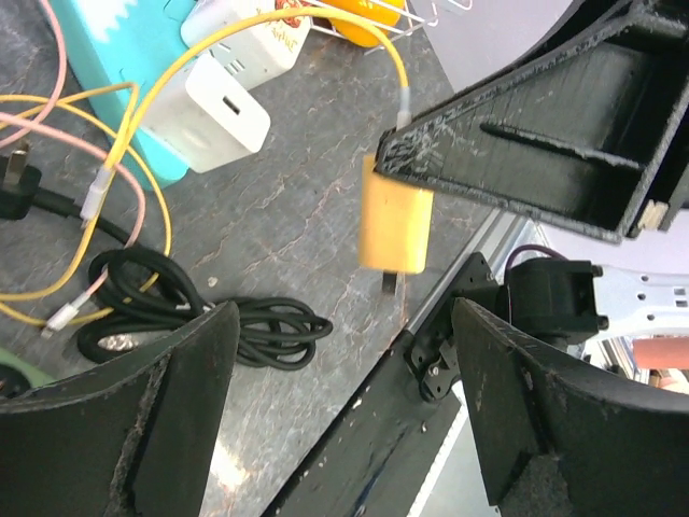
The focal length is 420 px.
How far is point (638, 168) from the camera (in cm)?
12.4
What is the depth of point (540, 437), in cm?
8.1
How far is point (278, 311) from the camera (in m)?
0.33
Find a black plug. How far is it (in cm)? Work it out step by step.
Position in the image: (19, 178)
Edge pixels: (20, 145), (20, 219)
Span in pixels = 219 − 145 = 74 px
True span ≈ 3.7 cm
Depth = focal length × true span ÷ span in pixels = 420 × 3.7 ÷ 74 = 21.0 cm
